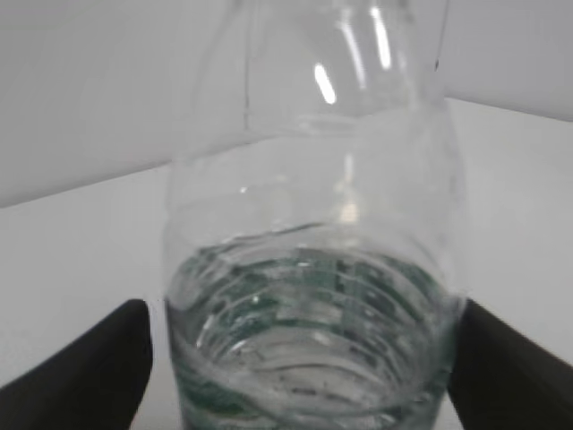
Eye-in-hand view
Is the spot at pixel (79,269) farther from the camera than the spot at pixel (221,124), or is it the other way around?
=> The spot at pixel (221,124)
If I'm looking through this camera, how far away is the spot at pixel (174,198)? Give it in cm. No need to be exact. Write numbers in words.
=> Thirty-four centimetres
At what distance from the camera does the spot at pixel (168,242) appear? Give it in cm. No need to be exact. Write numbers in words.
=> Twenty-eight centimetres
